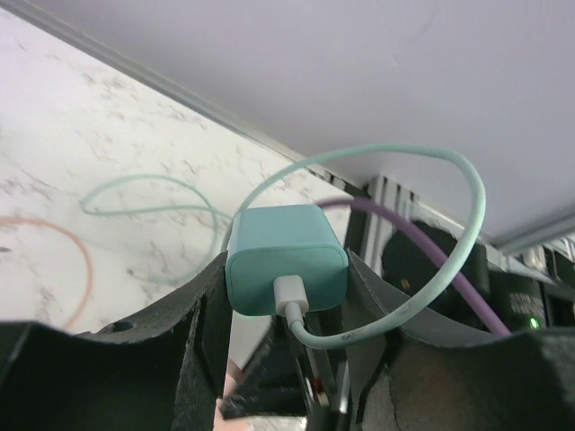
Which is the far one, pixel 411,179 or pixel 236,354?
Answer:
pixel 411,179
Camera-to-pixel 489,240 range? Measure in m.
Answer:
0.667
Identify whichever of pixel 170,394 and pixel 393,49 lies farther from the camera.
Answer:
pixel 393,49
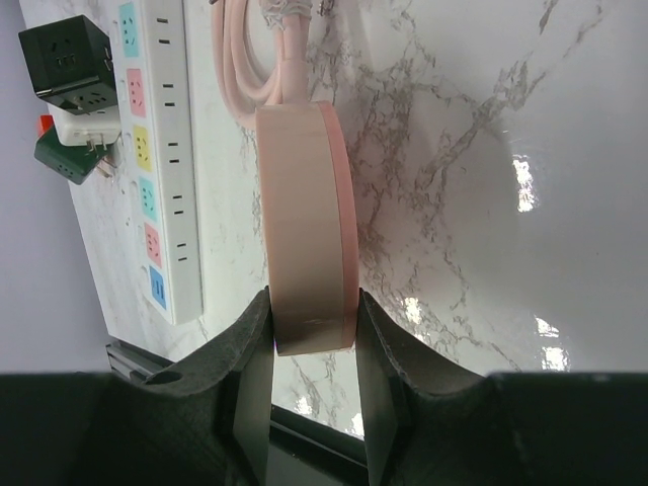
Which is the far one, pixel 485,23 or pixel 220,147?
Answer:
pixel 220,147
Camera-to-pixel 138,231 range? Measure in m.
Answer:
0.371
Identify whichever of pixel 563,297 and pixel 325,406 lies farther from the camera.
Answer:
pixel 325,406
